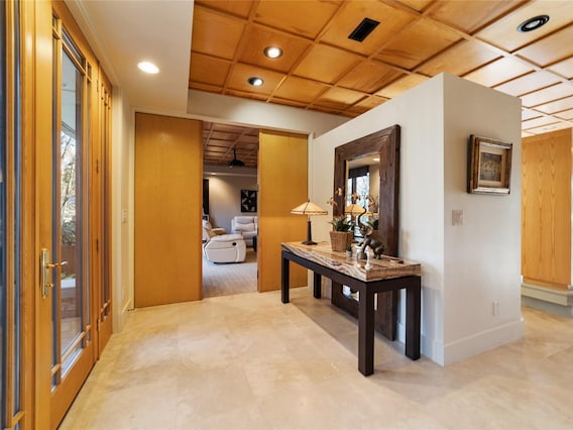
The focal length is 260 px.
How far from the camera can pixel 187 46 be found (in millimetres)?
2080

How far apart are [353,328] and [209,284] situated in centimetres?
263

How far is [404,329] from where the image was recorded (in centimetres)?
240

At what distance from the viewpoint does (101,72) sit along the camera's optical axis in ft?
7.40

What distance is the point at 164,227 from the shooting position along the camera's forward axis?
3.47 meters

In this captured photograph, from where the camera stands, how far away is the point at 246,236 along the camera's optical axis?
8193mm

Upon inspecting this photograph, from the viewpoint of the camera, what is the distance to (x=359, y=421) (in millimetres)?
1502

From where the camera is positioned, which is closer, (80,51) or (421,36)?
(80,51)

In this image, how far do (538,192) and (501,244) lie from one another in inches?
68.6

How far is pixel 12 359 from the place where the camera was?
1.08 metres

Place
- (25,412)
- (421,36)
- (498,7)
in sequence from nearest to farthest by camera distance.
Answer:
1. (25,412)
2. (498,7)
3. (421,36)

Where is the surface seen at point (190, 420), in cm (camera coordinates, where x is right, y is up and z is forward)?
(-55, -118, 153)

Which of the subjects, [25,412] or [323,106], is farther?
[323,106]

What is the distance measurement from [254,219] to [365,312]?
7577 mm

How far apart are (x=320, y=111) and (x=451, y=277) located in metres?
3.11

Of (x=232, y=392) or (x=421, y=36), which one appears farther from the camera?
(x=421, y=36)

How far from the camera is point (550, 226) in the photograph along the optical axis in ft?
10.7

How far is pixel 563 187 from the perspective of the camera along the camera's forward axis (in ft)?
10.3

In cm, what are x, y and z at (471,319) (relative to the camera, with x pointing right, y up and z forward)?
(156, -88, 220)

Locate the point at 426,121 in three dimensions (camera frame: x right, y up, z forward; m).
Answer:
(1.17, 0.78, 2.19)

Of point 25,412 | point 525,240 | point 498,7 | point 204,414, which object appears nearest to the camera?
point 25,412

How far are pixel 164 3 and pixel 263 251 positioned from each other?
3036 millimetres

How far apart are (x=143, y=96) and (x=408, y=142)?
283cm
